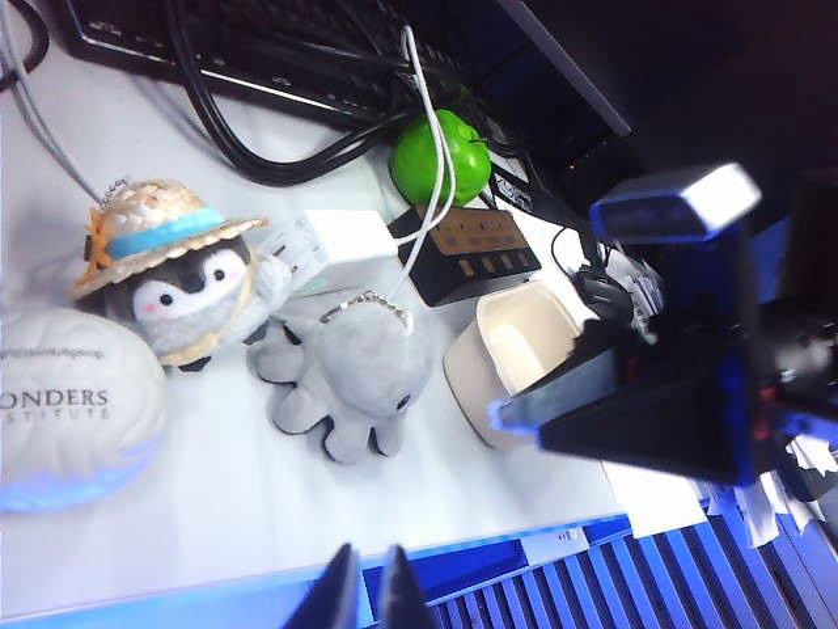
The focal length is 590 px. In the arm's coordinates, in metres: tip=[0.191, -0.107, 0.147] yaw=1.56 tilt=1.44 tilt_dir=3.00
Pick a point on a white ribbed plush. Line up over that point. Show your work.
White ribbed plush: at (73, 408)
Where the gripper would land: below the picture
Gap right in the picture ≈ -0.042 m
Gap up in the picture ≈ 0.054 m
Picture right, in the arm's axes = (cos(yaw), sin(yaw)) = (cos(1.56), sin(1.56)) = (0.011, 1.000)
Picture up, in the arm's axes = (-sin(yaw), cos(yaw)) = (-1.000, 0.011)
Move = gap right × picture right + gap up × picture up = -0.042 × (0.011, 1.000) + 0.054 × (-1.000, 0.011) = (-0.054, -0.041) m
New position = tip + move = (0.191, -0.107) + (-0.054, -0.041) = (0.137, -0.148) m
Length of the move = √((-0.054)² + (-0.041)²) = 0.068 m
Lined up already (within 0.02 m)? 0.068 ≥ 0.02, so no
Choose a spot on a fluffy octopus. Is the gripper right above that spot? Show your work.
Fluffy octopus: at (355, 372)
Where the gripper would land: below the picture
Gap right in the picture ≈ 0.052 m
Gap up in the picture ≈ 0.144 m
Picture right, in the arm's axes = (cos(yaw), sin(yaw)) = (cos(1.56), sin(1.56)) = (0.011, 1.000)
Picture up, in the arm's axes = (-sin(yaw), cos(yaw)) = (-1.000, 0.011)
Move = gap right × picture right + gap up × picture up = 0.052 × (0.011, 1.000) + 0.144 × (-1.000, 0.011) = (-0.143, 0.054) m
New position = tip + move = (0.191, -0.107) + (-0.143, 0.054) = (0.048, -0.053) m
Length of the move = √((-0.143)² + 0.054²) = 0.153 m
Lined up (within 0.02 m)? 0.153 ≥ 0.02, so no
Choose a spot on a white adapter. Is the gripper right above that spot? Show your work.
White adapter: at (335, 250)
Where the gripper would land: below the picture
Gap right in the picture ≈ 0.024 m
Gap up in the picture ≈ 0.206 m
Picture right, in the arm's axes = (cos(yaw), sin(yaw)) = (cos(1.56), sin(1.56)) = (0.011, 1.000)
Picture up, in the arm's axes = (-sin(yaw), cos(yaw)) = (-1.000, 0.011)
Move = gap right × picture right + gap up × picture up = 0.024 × (0.011, 1.000) + 0.206 × (-1.000, 0.011) = (-0.206, 0.026) m
New position = tip + move = (0.191, -0.107) + (-0.206, 0.026) = (-0.015, -0.081) m
Length of the move = √((-0.206)² + 0.026²) = 0.208 m
Lined up (within 0.02 m)? 0.208 ≥ 0.02, so no
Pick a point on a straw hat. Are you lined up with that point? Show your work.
Straw hat: at (153, 214)
Where the gripper would land: below the picture
Gap right in the picture ≈ -0.053 m
Gap up in the picture ≈ 0.128 m
Picture right, in the arm's axes = (cos(yaw), sin(yaw)) = (cos(1.56), sin(1.56)) = (0.011, 1.000)
Picture up, in the arm's axes = (-sin(yaw), cos(yaw)) = (-1.000, 0.011)
Move = gap right × picture right + gap up × picture up = -0.053 × (0.011, 1.000) + 0.128 × (-1.000, 0.011) = (-0.129, -0.052) m
New position = tip + move = (0.191, -0.107) + (-0.129, -0.052) = (0.062, -0.159) m
Length of the move = √((-0.129)² + (-0.052)²) = 0.139 m
Lined up (within 0.02 m)? 0.139 ≥ 0.02, so no
